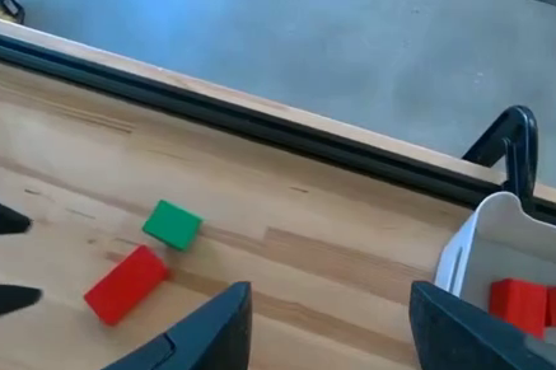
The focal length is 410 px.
hey, in this photo is the white bin @ column 505, row 246 on the left or right side of the small green block @ column 171, row 225? Answer: Right.
Horizontal direction for moving the red block @ column 138, row 275 to the white bin @ column 505, row 246? (left/right) Answer: Right.
Is the width of the red block @ column 138, row 275 smaller than 6.3 cm? (Y/N) Answer: Y.
Does the small green block @ column 171, row 225 measure under 6 cm across? (Y/N) Answer: Y.
